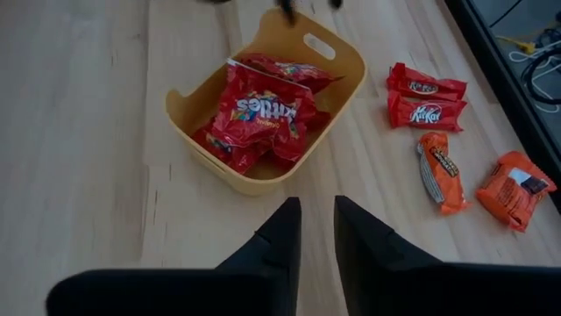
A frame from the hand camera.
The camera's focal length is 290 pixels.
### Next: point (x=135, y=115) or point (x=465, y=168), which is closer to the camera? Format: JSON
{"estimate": "point (x=135, y=115)"}

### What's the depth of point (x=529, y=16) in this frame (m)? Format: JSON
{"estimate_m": 1.969}

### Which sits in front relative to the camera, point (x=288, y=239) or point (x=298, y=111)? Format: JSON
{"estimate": "point (x=288, y=239)"}

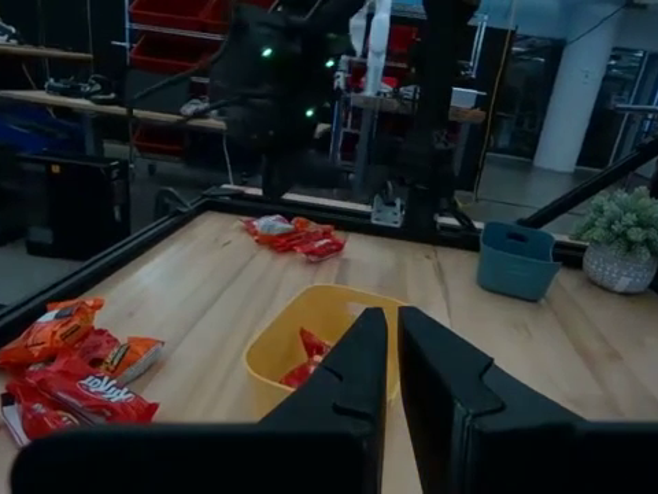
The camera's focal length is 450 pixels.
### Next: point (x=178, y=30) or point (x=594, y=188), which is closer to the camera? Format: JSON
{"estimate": "point (x=594, y=188)"}

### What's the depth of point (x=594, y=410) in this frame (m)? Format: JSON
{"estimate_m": 0.372}

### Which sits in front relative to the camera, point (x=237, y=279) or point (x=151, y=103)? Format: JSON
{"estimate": "point (x=237, y=279)"}

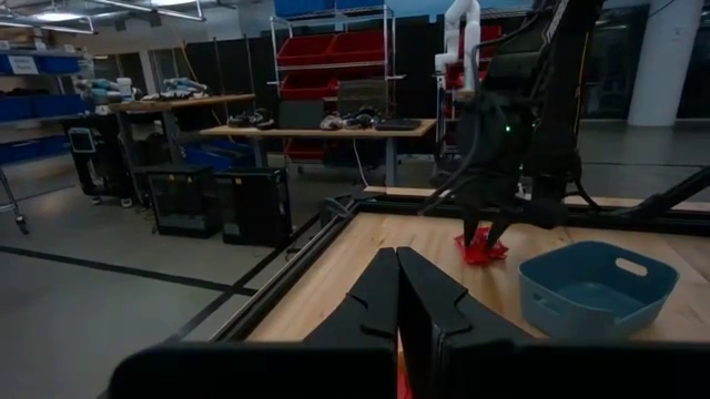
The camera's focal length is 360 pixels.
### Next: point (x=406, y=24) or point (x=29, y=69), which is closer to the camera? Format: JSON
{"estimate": "point (x=406, y=24)"}

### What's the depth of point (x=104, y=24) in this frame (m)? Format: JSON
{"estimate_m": 4.867}

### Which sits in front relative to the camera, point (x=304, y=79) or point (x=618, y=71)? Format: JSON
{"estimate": "point (x=304, y=79)"}

